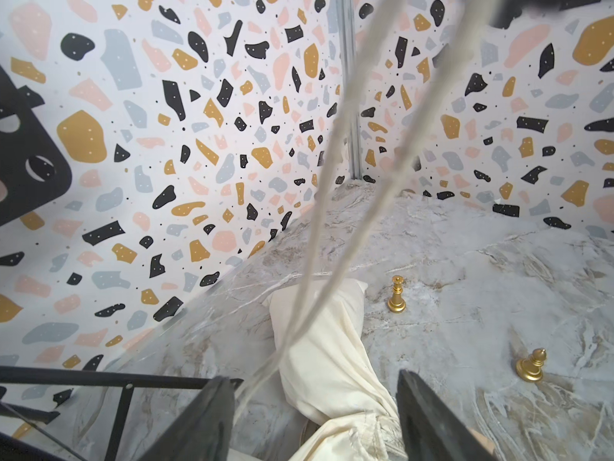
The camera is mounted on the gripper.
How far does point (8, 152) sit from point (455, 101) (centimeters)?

75.8 cm

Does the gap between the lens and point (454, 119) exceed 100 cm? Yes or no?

no

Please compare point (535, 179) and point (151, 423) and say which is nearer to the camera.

point (151, 423)

